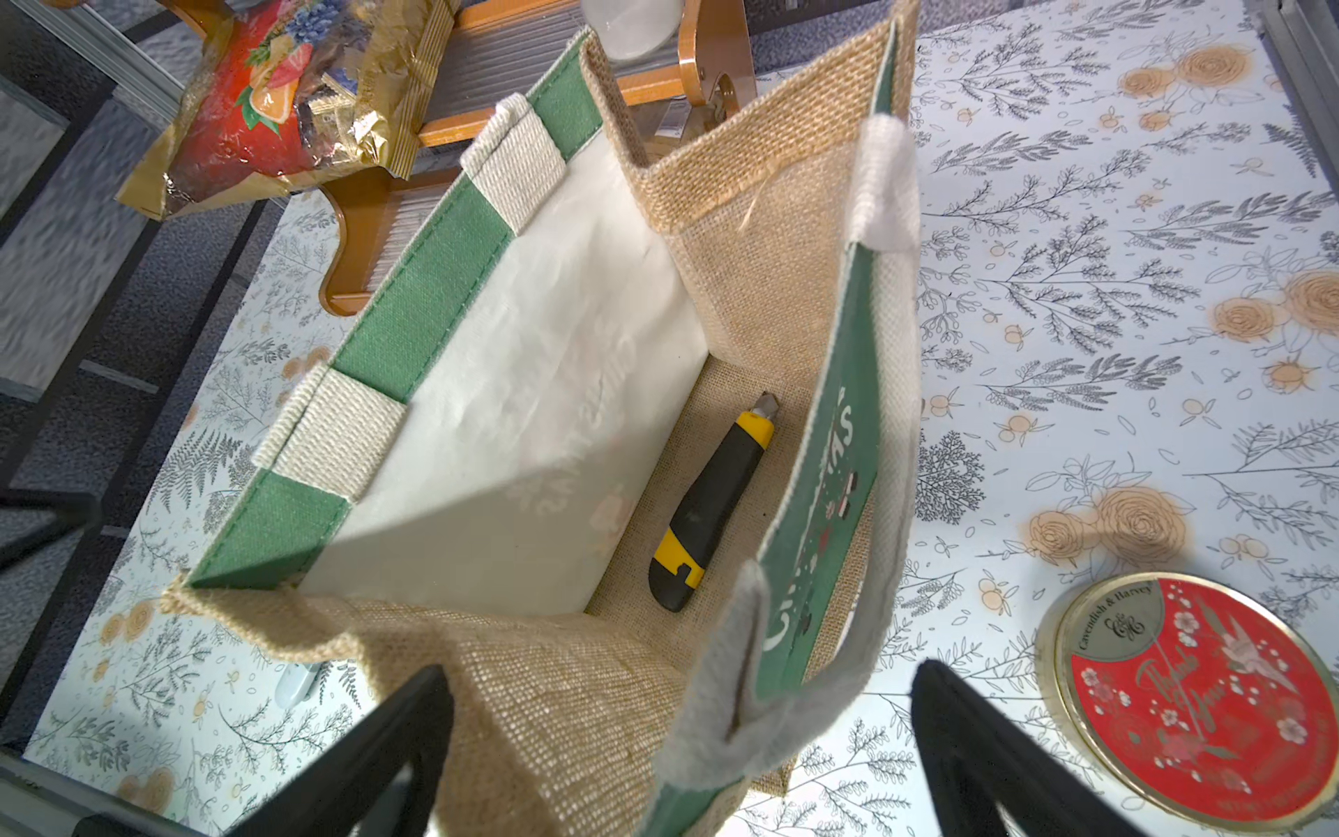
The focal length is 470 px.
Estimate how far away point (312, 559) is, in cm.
17.4
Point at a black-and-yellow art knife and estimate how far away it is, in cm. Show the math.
Pixel: (713, 500)
Edges: (659, 603), (765, 393)
Apparent size = sqrt((765 - 659)^2 + (603 - 393)^2) = 235 px
Actual size: about 16.5 cm
Depth = focal length * actual size / apparent size = 470 * 16.5 / 235 = 33.0 cm
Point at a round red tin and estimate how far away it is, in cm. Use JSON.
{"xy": [1194, 695], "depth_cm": 21.4}
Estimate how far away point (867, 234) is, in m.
0.119
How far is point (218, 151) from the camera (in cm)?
36.2
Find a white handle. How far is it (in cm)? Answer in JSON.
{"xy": [730, 688], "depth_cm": 9.1}
